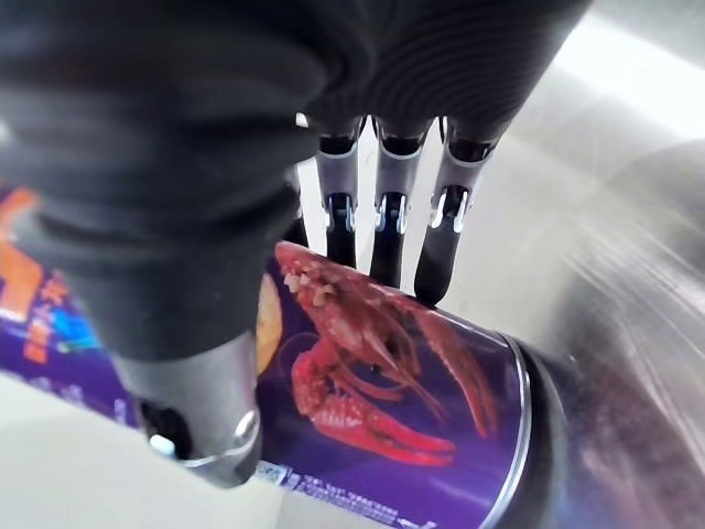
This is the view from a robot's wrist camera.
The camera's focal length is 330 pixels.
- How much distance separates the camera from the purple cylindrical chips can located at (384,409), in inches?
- About 3.9 in
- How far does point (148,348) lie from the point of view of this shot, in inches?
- About 2.3 in
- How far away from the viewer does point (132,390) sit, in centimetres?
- About 6.7 cm
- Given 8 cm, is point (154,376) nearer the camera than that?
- Yes
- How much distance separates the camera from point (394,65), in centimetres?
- About 6.4 cm
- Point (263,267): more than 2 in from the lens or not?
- Yes
